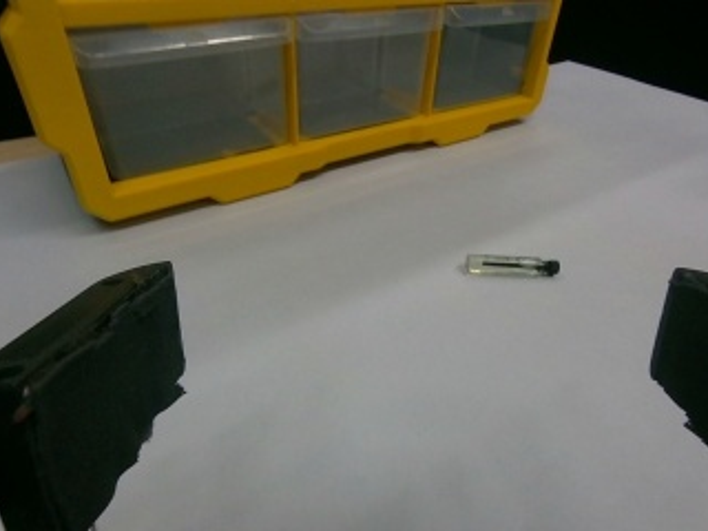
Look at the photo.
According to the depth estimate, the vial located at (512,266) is 27 cm from the camera.
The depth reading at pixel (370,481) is 17 cm.
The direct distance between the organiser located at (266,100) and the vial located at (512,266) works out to 18 cm.
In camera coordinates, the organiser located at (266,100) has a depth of 31 cm.
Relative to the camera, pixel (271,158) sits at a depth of 32 cm.
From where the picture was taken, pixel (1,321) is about 23 cm away.
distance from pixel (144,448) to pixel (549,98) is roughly 52 cm
